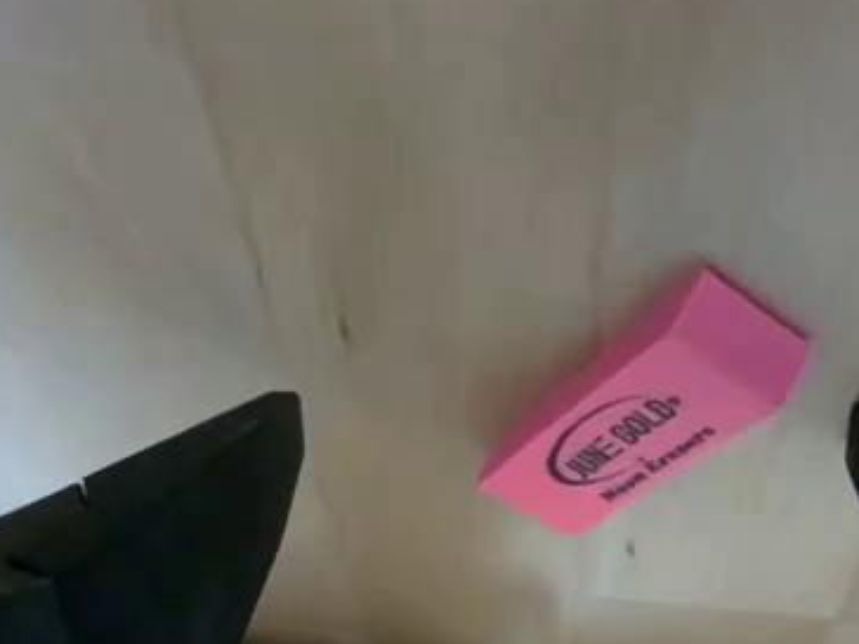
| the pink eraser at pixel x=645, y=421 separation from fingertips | 1.0 cm |
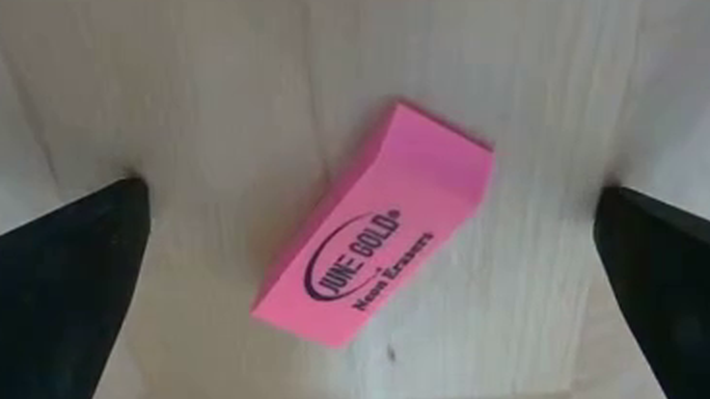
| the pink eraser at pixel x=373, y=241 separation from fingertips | 0.6 cm |
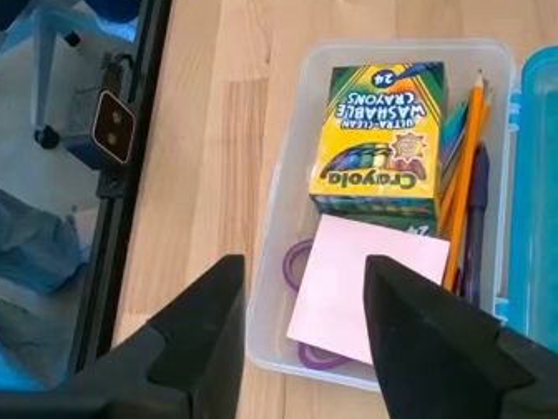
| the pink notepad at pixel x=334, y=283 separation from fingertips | 20.9 cm |
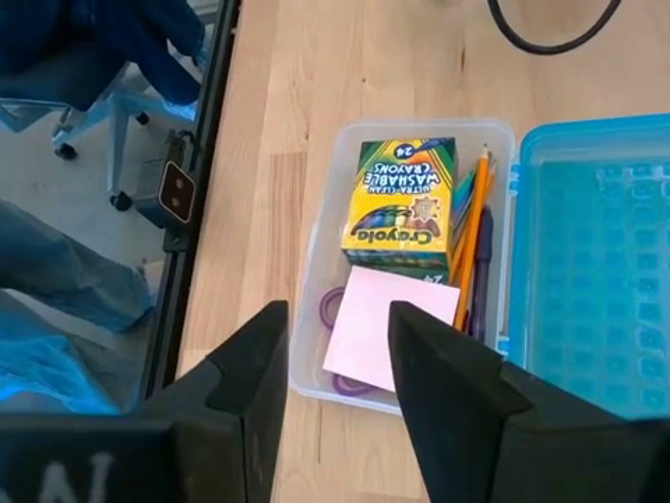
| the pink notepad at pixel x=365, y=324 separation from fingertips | 20.9 cm |
